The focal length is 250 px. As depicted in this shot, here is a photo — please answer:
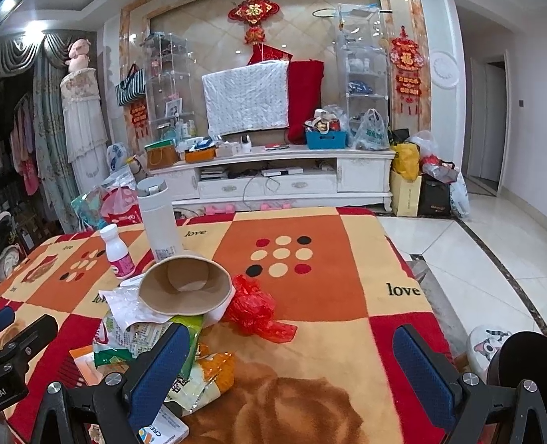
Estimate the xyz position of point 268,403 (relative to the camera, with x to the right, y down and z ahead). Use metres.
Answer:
(-0.007, 0.177, 0.196)

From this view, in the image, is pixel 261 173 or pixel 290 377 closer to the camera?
pixel 290 377

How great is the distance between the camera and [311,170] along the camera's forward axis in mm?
1876

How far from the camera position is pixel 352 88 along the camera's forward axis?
1.581 meters

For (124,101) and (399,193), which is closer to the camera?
(399,193)

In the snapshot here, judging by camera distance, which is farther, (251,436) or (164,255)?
(164,255)

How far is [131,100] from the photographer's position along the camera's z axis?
1890mm

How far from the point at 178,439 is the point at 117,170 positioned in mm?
2527

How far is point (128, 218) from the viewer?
1.593 m

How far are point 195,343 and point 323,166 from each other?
6.083 ft

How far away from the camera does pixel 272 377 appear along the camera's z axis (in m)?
0.224

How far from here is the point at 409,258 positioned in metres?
1.205

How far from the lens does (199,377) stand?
18.1 centimetres

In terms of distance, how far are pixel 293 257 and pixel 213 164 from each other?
1.544m

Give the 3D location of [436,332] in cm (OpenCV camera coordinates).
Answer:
(20.9, 13.6, 24.2)

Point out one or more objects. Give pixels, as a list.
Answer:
- green snack bag (193, 332)

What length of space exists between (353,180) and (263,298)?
5.322 ft

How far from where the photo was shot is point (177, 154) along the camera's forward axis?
74.64 inches
